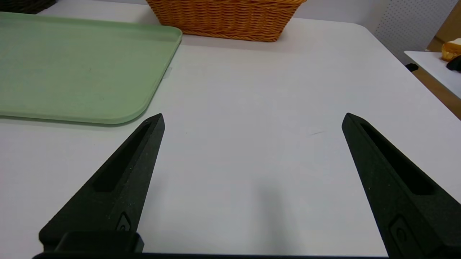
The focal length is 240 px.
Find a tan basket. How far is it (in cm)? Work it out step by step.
Pixel: (250, 20)
Endpoints: (159, 20), (288, 20)
Size in pixels = 288 - 159 = 129 px
Real size ~ 23.5 cm
Distance from the camera = focal length * real size / size in pixels = 240 * 23.5 / 129 = 43.7 cm
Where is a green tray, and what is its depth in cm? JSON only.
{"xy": [84, 67], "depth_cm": 32.6}
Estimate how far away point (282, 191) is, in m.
0.202
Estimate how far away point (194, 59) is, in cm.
37.0
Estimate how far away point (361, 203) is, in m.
0.199
